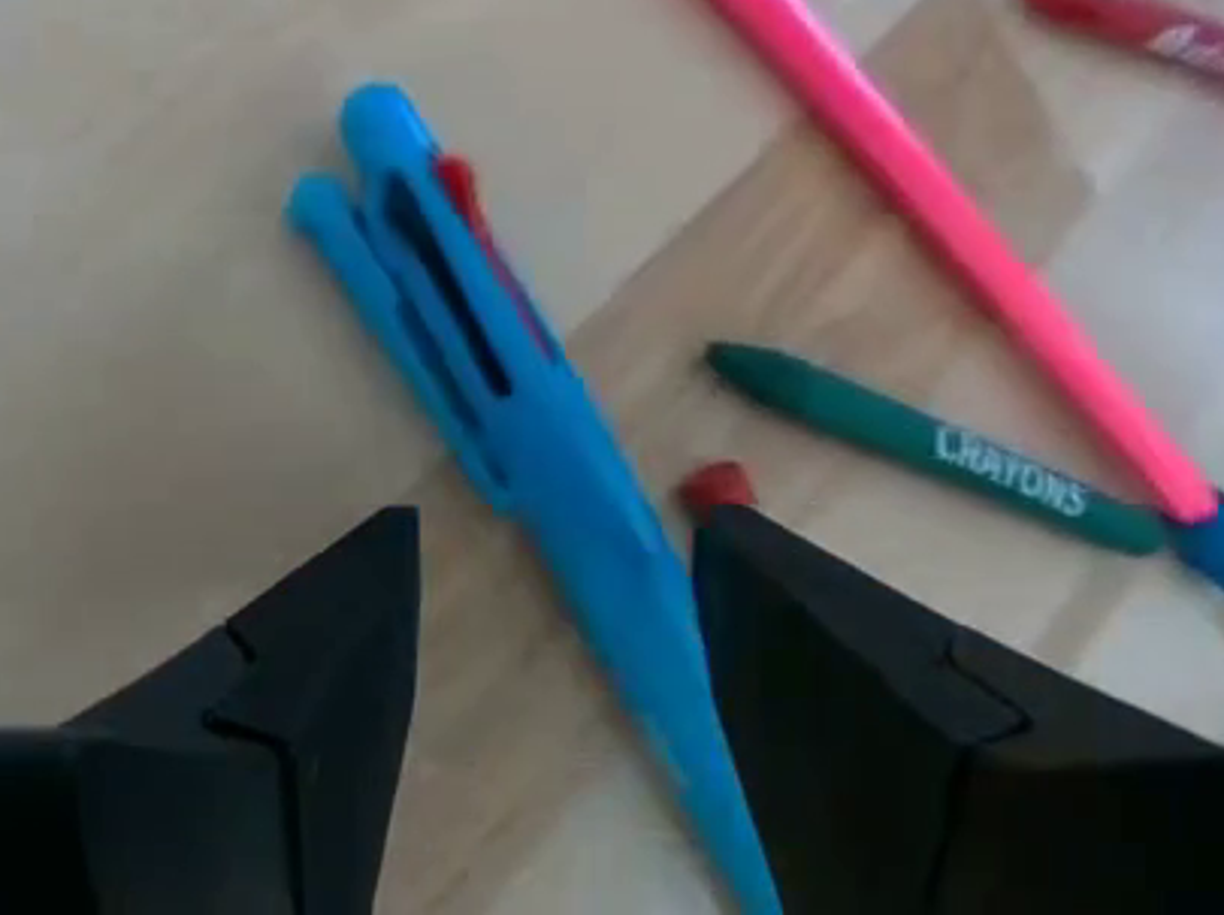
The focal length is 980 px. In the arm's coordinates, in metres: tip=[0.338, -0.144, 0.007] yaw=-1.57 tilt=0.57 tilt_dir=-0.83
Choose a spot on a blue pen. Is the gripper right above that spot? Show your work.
Blue pen: pixel (515, 388)
Where the gripper would land: (547, 547)
Error right in the image ≈ -0.005 m
Error up in the image ≈ 0.019 m
Image right, in the arm's axes = (cos(yaw), sin(yaw)) = (cos(-1.57), sin(-1.57)) = (0.001, -1.000)
Image up, in the arm's axes = (-sin(yaw), cos(yaw)) = (1.000, 0.001)
Move = error right * image right + error up * image up = -0.005 * (0.001, -1.000) + 0.019 * (1.000, 0.001) = (0.019, 0.005) m
Target = tip + move = (0.338, -0.144) + (0.019, 0.005) = (0.357, -0.139) m
Length of the move = sqrt(0.019^2 + 0.005^2) = 0.01965 m
Lined up (within 0.02 m)? 0.01965 < 0.02, so yes
